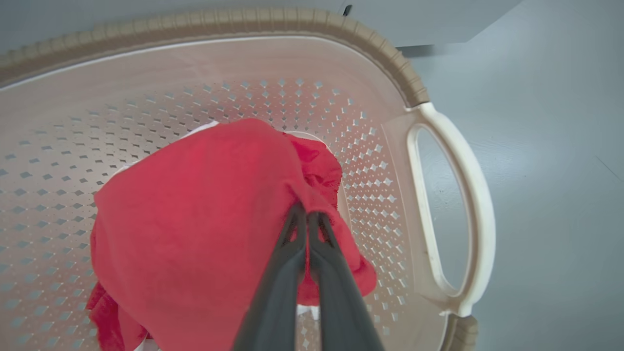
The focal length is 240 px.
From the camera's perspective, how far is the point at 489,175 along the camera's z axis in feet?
1.134

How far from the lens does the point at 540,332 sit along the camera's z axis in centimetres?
39.7

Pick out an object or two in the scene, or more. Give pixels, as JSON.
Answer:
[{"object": "red clothes", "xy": [194, 219]}, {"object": "basket", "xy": [480, 194]}]
